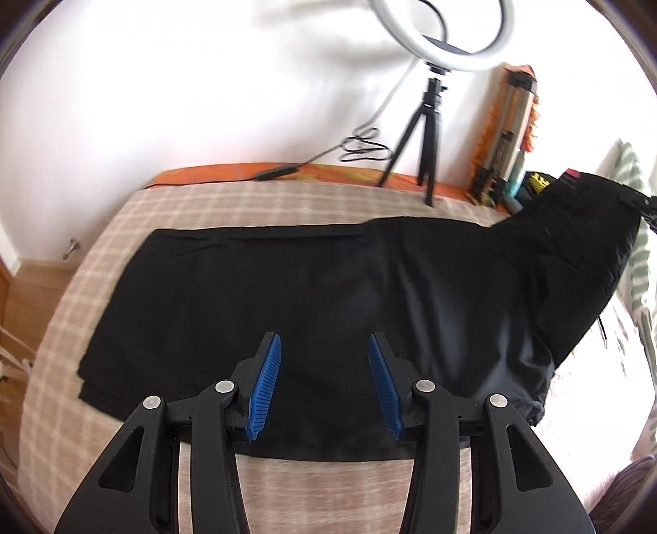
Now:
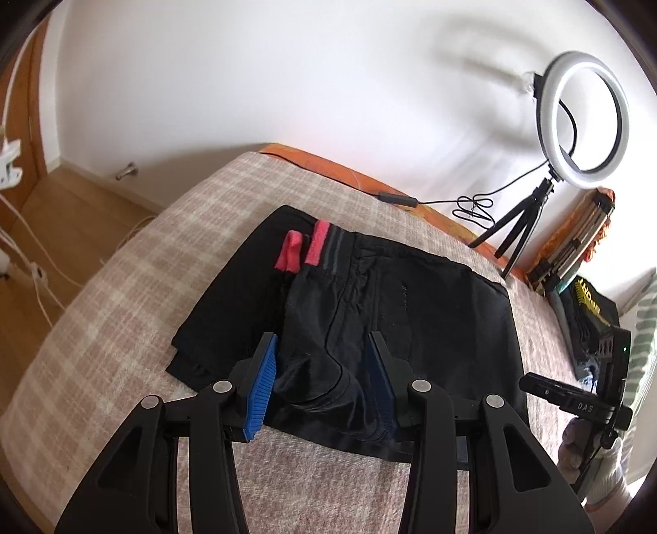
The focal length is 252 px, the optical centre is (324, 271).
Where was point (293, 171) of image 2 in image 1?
[171, 192]
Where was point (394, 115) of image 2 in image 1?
[248, 95]
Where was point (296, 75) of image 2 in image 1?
[154, 104]
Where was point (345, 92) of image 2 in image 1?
[197, 97]
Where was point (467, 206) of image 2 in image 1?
[352, 146]
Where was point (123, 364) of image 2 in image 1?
[60, 401]
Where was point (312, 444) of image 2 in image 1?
hidden
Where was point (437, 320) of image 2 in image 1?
[306, 283]
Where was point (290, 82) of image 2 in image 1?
[152, 113]
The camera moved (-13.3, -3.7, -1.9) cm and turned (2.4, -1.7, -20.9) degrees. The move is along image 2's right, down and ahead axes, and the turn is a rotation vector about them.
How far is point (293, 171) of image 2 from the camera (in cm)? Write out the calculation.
In image 1: (171, 192)
Lens distortion: too large to triangulate
Depth by eye ≈ 37.7 cm
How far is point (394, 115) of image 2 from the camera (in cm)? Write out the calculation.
In image 1: (248, 95)
Lens distortion: too large to triangulate
Depth by eye ≈ 37.6 cm
